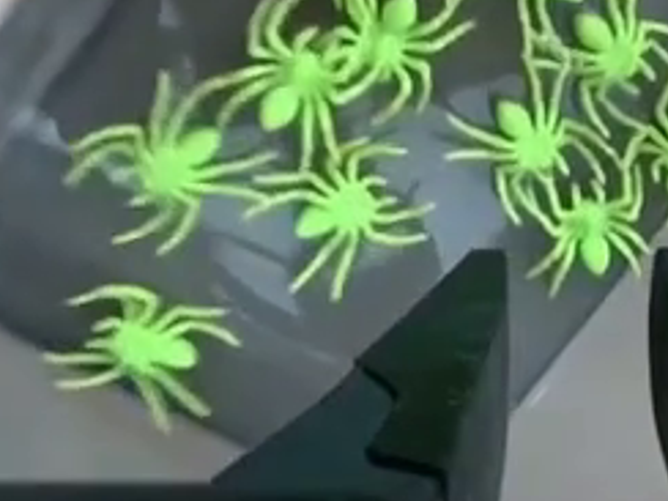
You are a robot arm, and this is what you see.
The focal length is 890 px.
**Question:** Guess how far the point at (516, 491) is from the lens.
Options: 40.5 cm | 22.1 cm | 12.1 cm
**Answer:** 22.1 cm

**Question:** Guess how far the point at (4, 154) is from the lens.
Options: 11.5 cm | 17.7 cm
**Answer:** 17.7 cm

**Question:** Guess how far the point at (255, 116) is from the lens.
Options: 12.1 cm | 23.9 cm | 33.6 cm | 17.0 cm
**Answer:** 17.0 cm

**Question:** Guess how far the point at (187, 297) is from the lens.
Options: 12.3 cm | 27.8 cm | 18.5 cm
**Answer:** 18.5 cm

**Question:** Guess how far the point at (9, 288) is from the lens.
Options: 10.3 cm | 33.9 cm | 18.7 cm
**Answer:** 18.7 cm

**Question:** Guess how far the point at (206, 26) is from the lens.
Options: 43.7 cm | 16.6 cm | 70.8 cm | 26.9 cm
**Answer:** 16.6 cm

